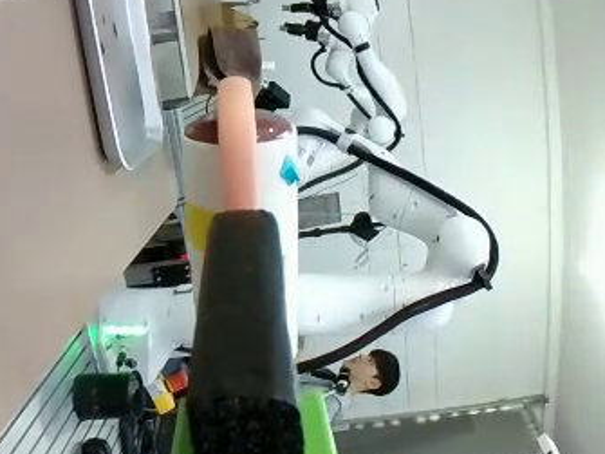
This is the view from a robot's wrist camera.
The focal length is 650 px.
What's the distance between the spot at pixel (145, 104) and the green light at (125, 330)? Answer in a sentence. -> It comes to 403 mm.
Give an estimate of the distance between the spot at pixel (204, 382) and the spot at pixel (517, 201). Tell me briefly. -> 4441 mm or so.
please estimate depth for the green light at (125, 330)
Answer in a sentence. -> Its depth is about 1114 mm.
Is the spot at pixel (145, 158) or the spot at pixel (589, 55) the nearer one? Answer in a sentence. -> I'd say the spot at pixel (145, 158).
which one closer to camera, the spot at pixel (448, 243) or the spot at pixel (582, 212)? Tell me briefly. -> the spot at pixel (448, 243)
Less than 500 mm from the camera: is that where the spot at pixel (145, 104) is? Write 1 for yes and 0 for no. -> 0
